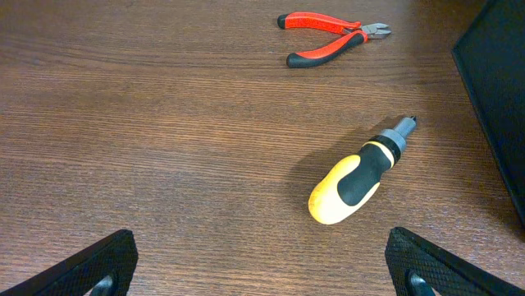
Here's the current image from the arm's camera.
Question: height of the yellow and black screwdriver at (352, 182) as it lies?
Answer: I'd say 3.1 cm.

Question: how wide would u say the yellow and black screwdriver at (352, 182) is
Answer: Approximately 2.5 cm.

